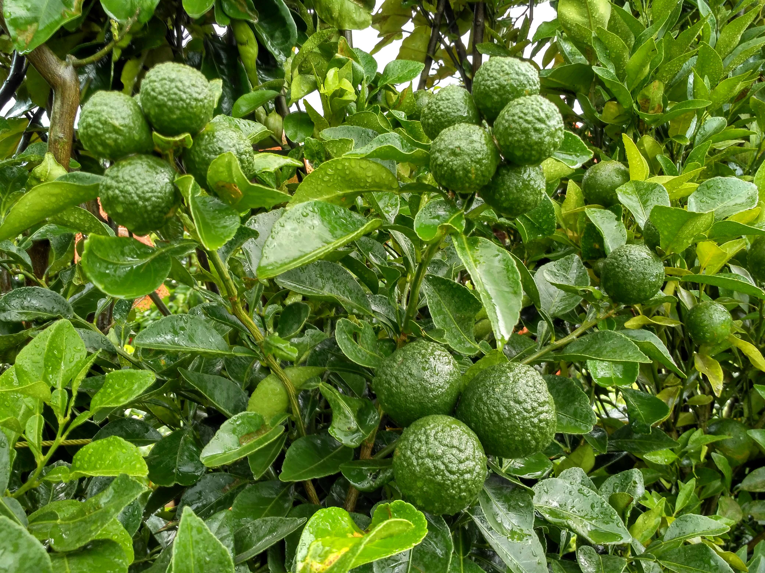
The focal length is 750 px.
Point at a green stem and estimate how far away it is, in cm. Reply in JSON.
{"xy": [257, 337], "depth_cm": 46.2}
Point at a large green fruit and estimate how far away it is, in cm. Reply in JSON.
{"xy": [439, 464], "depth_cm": 41.4}
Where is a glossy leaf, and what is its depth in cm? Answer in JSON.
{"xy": [311, 236], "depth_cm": 40.6}
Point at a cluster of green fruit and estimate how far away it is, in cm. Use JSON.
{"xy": [462, 436], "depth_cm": 42.6}
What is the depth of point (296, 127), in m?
0.686
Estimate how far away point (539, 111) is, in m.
0.409
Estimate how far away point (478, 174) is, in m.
0.416
